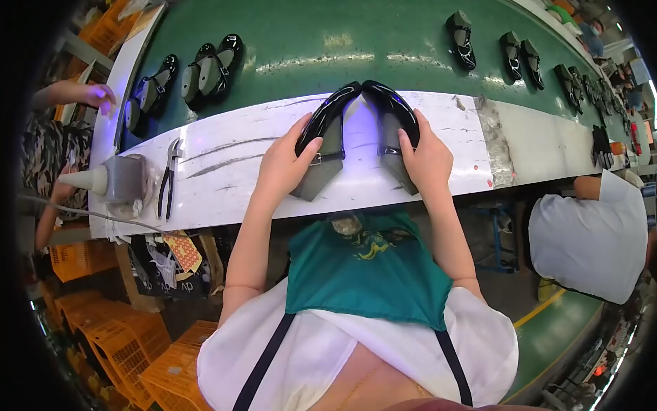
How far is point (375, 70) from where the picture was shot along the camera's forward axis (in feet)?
1.516

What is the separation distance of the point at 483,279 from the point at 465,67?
40.67 inches

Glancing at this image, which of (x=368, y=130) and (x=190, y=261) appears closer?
(x=368, y=130)

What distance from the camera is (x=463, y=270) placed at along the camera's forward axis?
0.335m

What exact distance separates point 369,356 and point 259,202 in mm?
258

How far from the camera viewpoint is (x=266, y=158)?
0.329 meters

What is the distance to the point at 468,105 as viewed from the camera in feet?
1.335

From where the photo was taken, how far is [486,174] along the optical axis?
400mm

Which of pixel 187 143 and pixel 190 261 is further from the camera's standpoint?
pixel 190 261

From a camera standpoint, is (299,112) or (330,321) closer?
(330,321)

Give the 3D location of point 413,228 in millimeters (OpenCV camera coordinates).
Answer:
(254, 68, 610)

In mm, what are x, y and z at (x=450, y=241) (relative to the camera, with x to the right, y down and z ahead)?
(212, 65, 330)

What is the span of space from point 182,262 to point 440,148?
72.5 cm

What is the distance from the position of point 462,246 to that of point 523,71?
79.5 centimetres

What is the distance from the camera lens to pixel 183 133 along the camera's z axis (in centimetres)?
41.4

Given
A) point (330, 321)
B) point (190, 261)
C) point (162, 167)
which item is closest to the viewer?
point (330, 321)

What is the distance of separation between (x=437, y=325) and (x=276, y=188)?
0.957 ft

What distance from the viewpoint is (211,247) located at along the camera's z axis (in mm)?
656

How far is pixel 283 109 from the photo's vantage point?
41.0 centimetres

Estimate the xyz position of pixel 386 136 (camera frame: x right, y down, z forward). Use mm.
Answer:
(104, -125, 364)

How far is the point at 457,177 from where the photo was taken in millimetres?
400

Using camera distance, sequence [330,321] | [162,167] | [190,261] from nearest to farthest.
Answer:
1. [330,321]
2. [162,167]
3. [190,261]

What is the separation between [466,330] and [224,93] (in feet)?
2.210
